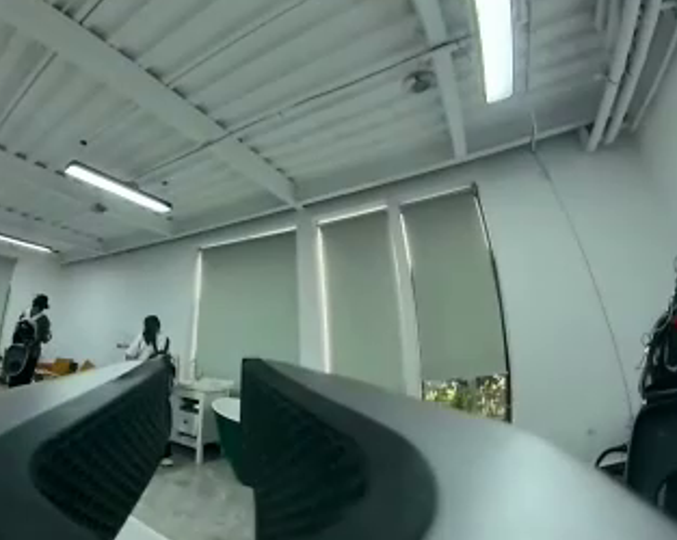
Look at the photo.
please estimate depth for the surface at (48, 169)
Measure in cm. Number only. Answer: 234
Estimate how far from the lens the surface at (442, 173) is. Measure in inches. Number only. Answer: 130
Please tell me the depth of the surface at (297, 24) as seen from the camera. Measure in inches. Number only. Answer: 62
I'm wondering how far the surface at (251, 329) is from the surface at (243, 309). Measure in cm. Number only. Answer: 25
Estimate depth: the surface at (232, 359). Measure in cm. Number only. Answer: 365
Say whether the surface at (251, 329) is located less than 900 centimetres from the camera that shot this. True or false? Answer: True
